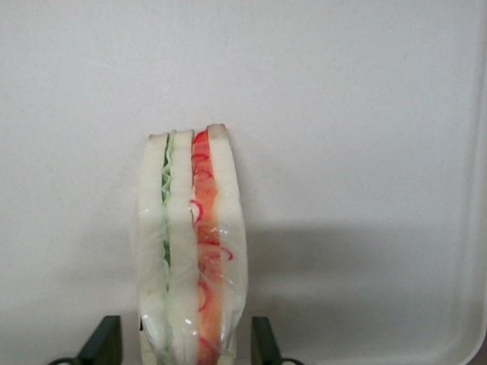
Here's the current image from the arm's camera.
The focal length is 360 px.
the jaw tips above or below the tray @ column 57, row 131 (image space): below
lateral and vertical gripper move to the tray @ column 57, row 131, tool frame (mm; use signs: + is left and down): 80, -95
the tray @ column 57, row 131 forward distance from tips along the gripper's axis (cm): 6
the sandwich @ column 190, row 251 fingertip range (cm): 4
